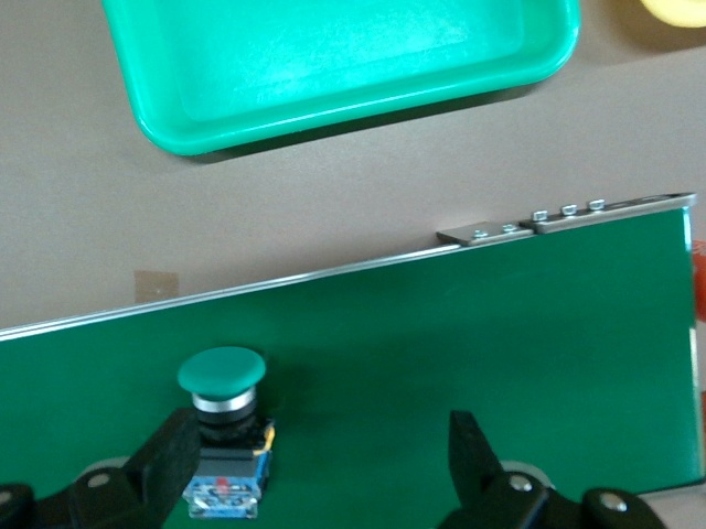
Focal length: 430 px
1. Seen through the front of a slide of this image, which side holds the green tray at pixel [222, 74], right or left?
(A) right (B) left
(B)
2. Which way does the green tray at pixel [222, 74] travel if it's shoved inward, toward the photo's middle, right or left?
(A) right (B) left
(A)
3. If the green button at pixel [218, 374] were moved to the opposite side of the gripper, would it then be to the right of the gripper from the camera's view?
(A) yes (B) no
(A)
